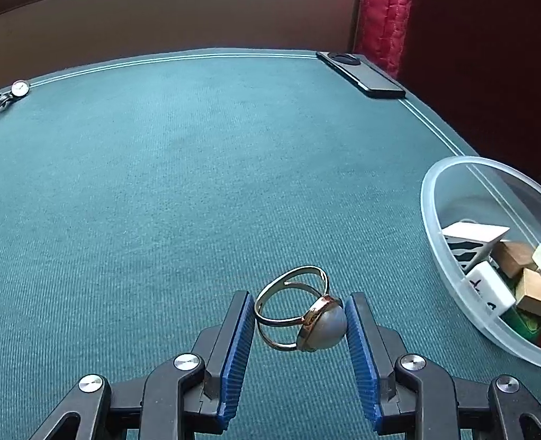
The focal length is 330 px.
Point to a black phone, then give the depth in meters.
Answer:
(362, 74), 0.453 meters

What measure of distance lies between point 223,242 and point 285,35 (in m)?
0.596

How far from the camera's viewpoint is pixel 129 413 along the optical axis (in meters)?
0.064

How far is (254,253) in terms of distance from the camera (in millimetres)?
219

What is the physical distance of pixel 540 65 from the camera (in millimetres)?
526

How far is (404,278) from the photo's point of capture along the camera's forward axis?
0.707ft

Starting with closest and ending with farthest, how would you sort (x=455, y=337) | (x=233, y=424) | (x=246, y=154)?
(x=233, y=424) < (x=455, y=337) < (x=246, y=154)

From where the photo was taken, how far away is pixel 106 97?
34.9 centimetres

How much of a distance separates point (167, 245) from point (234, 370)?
0.489 ft

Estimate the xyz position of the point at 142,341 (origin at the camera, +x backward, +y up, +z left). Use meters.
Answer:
(-0.168, -0.070, 0.075)

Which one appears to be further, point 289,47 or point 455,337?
point 289,47

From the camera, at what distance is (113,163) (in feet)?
0.874

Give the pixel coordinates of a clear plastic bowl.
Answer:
(445,179)

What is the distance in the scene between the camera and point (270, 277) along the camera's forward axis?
20.7 centimetres

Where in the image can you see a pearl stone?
[327, 327]

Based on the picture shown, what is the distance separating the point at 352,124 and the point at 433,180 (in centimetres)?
14.3

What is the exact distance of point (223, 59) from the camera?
17.62 inches

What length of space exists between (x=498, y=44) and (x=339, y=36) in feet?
1.201

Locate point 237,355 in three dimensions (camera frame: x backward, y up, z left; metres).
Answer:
(-0.086, -0.038, 0.010)

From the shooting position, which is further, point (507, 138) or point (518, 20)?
point (507, 138)
